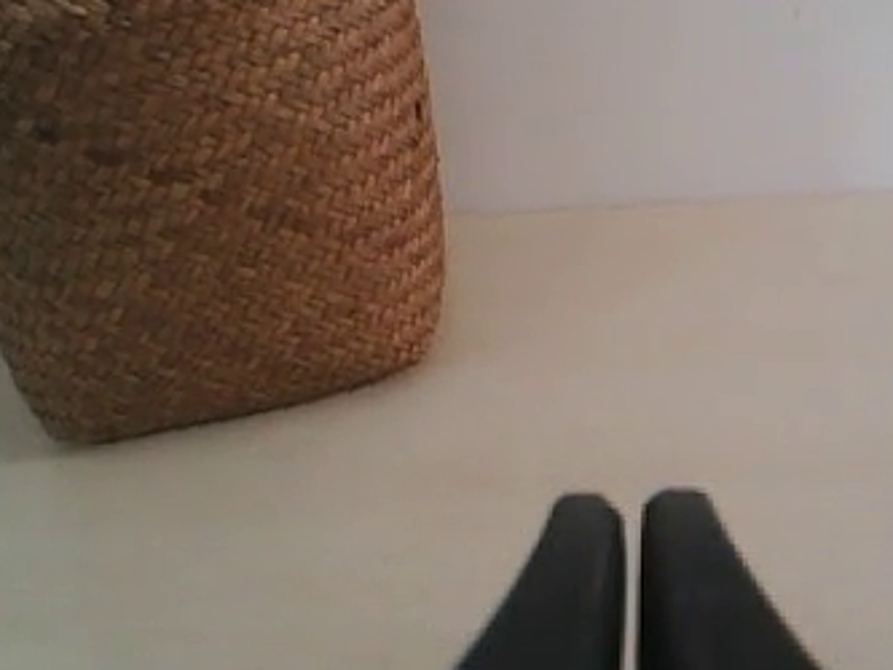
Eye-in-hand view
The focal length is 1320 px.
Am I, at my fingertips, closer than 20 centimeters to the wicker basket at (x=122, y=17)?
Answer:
no
